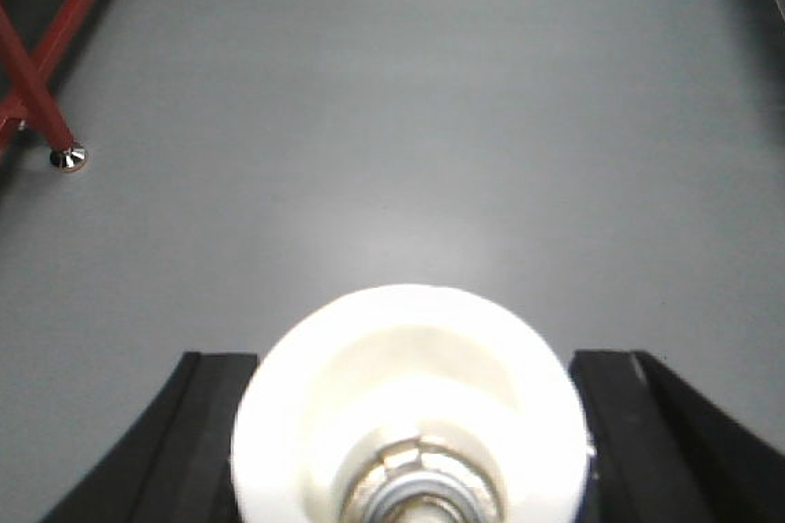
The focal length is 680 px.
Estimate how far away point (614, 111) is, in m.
1.690
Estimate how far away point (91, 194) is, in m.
1.501
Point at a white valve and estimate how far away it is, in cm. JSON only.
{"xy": [409, 430], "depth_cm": 10.8}
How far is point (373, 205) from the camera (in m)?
1.492
